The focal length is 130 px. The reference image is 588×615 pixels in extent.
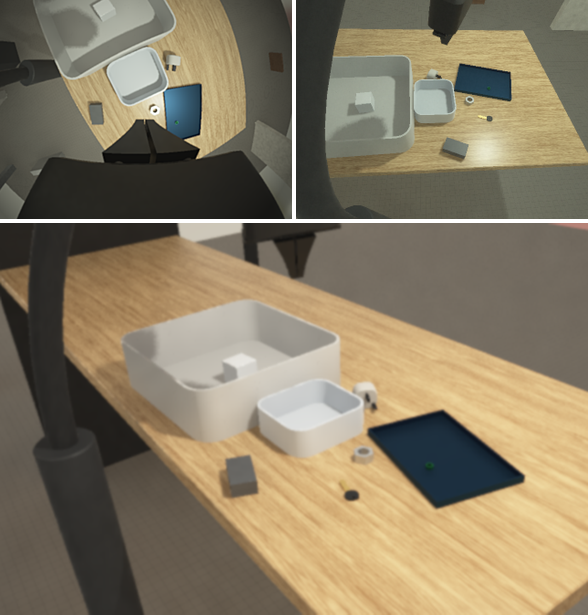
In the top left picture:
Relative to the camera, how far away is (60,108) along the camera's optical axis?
1117 mm

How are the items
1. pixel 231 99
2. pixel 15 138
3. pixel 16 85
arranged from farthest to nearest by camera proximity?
pixel 15 138 > pixel 16 85 > pixel 231 99

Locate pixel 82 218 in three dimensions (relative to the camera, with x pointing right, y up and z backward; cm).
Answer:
(-1.8, -3.5, -2.6)

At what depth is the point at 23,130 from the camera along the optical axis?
1115 millimetres

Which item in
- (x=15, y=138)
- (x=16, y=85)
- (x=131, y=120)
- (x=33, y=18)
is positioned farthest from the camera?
(x=15, y=138)

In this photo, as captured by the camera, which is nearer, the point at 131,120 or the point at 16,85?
the point at 131,120

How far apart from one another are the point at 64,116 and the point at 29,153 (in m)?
1.08

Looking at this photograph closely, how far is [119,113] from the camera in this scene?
37.4 cm

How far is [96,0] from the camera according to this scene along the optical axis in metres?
0.24

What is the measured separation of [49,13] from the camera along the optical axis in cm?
21.6

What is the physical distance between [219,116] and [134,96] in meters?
0.35

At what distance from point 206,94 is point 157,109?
182mm

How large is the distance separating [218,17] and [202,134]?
44.3cm

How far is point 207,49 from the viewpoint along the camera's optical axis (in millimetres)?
346

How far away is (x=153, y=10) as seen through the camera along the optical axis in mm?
280

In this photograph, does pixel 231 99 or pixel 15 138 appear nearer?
pixel 231 99

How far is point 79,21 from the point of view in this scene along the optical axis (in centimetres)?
25.7

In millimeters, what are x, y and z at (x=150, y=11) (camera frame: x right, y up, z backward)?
(19, 275, -281)

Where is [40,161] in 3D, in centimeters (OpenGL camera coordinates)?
(-142.2, -76.7, -120.2)

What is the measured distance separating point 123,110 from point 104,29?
0.797 ft

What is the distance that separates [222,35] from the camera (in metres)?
0.34

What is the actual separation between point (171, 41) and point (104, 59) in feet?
0.65
